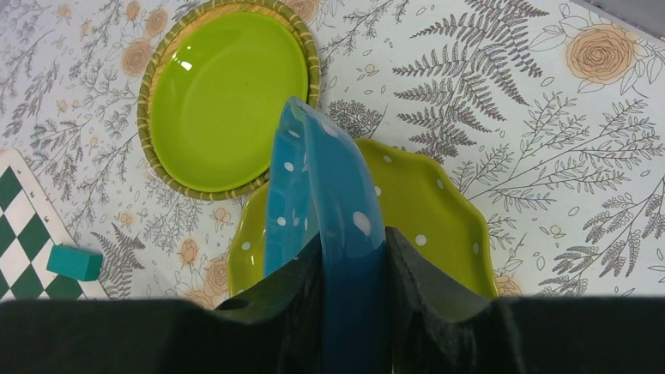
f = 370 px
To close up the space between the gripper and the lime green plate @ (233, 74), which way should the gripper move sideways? left
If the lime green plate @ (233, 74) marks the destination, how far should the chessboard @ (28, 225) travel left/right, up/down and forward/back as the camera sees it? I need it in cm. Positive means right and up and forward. (24, 13, -8)
